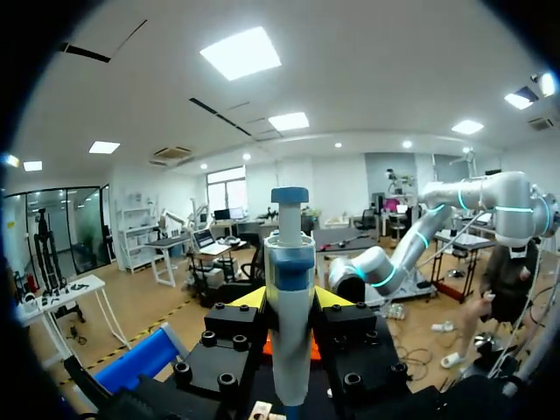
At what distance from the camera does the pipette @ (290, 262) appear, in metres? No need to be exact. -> approx. 0.08 m
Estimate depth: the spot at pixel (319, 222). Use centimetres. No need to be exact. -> approx. 521 cm
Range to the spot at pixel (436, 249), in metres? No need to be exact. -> approx. 1.97 m
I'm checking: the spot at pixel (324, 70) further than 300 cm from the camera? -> no
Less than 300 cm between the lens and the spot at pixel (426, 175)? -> no
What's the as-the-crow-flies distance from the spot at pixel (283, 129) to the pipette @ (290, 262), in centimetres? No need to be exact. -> approx. 367 cm
